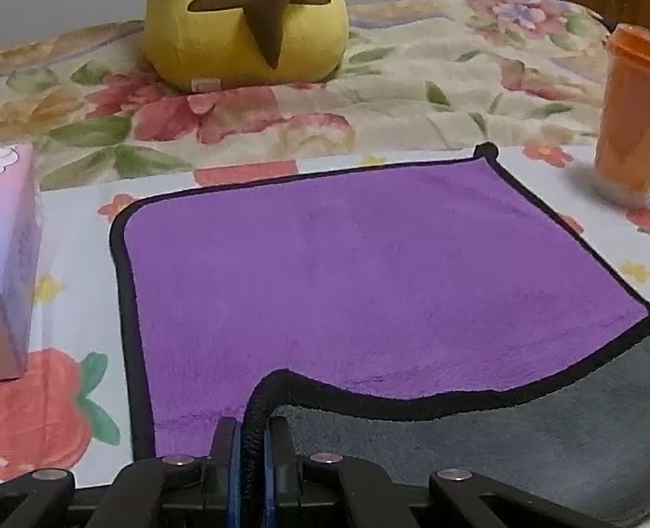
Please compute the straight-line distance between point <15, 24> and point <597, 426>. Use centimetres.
160 centimetres
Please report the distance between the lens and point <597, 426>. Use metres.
0.21 metres
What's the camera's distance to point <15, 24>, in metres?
1.32 metres
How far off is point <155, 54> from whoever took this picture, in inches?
24 inches
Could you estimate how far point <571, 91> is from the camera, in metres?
0.72 metres
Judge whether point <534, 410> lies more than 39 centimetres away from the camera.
nope
